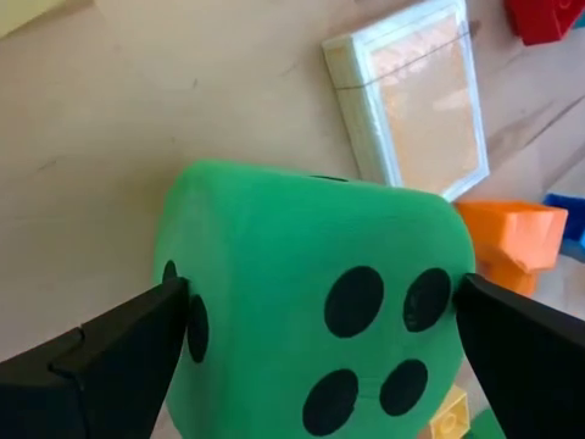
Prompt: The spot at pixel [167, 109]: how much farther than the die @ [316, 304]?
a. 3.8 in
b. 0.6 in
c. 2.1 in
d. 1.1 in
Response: c. 2.1 in

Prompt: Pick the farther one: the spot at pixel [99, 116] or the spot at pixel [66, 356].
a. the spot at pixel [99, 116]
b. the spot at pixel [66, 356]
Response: a. the spot at pixel [99, 116]

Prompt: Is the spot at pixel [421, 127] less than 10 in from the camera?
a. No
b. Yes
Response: b. Yes

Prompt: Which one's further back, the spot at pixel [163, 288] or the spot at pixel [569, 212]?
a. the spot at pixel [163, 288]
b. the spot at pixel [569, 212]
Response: b. the spot at pixel [569, 212]

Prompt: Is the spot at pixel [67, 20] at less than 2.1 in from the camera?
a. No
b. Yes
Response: a. No

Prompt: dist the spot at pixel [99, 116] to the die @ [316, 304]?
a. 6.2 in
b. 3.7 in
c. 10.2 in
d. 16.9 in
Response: b. 3.7 in

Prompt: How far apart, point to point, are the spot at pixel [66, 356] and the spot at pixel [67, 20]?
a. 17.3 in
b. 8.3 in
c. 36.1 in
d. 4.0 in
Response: d. 4.0 in

